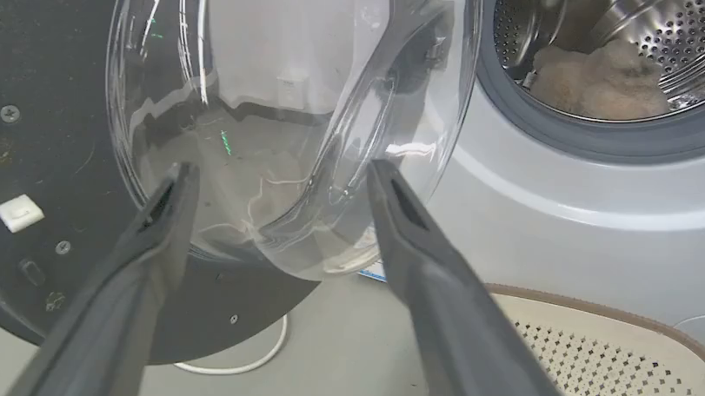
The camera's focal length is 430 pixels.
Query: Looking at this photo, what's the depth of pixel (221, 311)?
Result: 33.3 centimeters
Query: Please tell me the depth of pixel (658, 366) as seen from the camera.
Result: 56.8 centimeters
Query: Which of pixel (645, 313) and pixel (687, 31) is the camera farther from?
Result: pixel (687, 31)
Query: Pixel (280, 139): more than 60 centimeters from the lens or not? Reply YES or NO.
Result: NO
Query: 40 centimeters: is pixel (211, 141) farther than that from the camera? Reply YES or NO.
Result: NO
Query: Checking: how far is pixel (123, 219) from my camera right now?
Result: 22.9 centimeters
